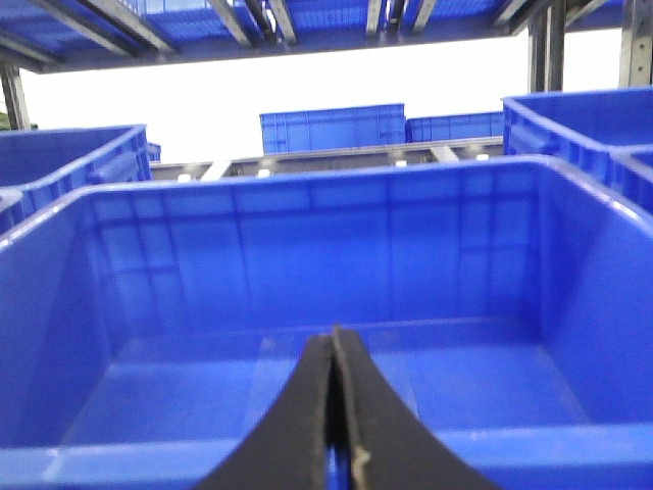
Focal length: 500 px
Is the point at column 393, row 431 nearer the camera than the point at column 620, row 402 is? yes
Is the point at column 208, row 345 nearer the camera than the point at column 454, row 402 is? no
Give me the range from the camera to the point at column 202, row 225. about 0.464 m
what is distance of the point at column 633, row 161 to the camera about 0.425 m
